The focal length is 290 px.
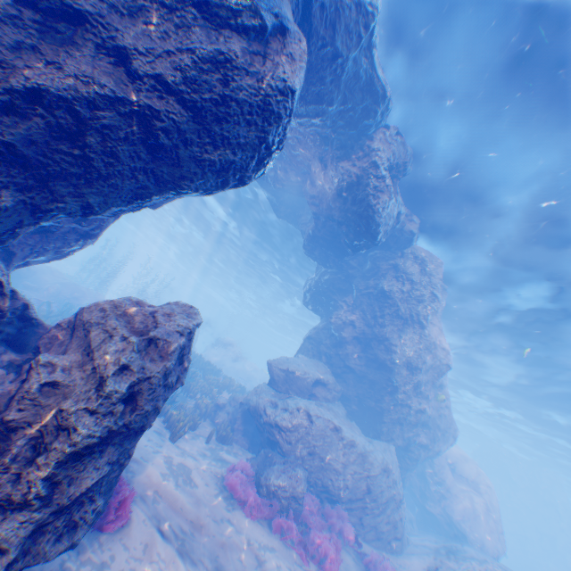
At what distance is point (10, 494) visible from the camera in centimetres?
315

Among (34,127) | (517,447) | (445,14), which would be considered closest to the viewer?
(34,127)

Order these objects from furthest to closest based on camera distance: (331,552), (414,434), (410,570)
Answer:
(414,434)
(410,570)
(331,552)

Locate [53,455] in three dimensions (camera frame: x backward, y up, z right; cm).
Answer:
(-328, -195, -266)

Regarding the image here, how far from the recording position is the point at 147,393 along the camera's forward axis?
14.0 ft

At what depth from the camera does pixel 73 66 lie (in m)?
3.68

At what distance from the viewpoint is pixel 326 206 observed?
11398 mm

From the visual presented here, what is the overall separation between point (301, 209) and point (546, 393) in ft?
71.6

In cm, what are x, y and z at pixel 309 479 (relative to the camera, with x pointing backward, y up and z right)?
(-1103, -750, 91)

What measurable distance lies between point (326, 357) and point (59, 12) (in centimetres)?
1485

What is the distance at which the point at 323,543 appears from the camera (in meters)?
8.58

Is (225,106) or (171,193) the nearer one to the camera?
(225,106)

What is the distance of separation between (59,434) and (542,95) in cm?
1217

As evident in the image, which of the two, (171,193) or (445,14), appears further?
(445,14)

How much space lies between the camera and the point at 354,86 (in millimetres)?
8125

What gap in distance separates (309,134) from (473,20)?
15.8 feet

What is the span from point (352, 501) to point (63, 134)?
1398 cm

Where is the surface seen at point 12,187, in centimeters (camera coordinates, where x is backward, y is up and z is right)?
(-381, 130, -365)

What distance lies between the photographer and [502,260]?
41.2 feet

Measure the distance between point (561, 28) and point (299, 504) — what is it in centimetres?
1450

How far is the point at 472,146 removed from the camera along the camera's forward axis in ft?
30.5

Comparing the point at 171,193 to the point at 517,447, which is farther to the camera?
the point at 517,447

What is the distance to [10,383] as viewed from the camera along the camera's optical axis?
402 cm
